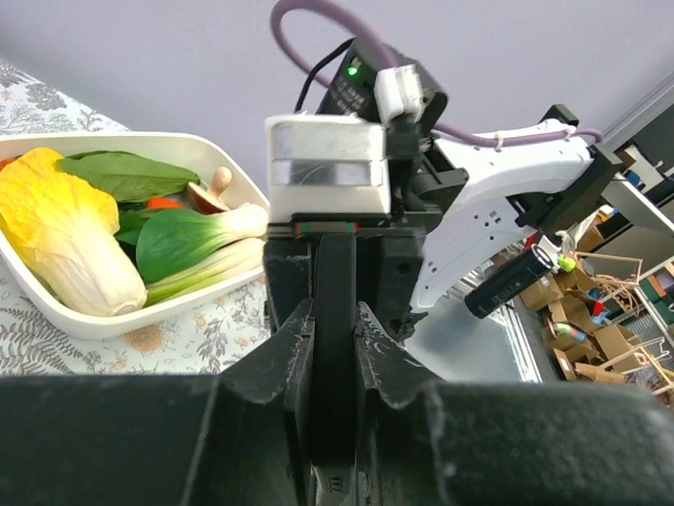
Can you tell how far the spot at (x=437, y=90) is from the camera?
Answer:
24.2 cm
How far does the spot at (x=7, y=300) lie from the point of view of this shot?
Answer:
43.5 cm
The spot at (x=553, y=203) or the spot at (x=557, y=153), farther from camera?
Answer:
The spot at (x=553, y=203)
distance camera the spot at (x=79, y=256)
Answer:
41.2 cm
For the spot at (x=194, y=119) and the spot at (x=107, y=324), whose distance to the camera is larger?
Answer:
The spot at (x=194, y=119)
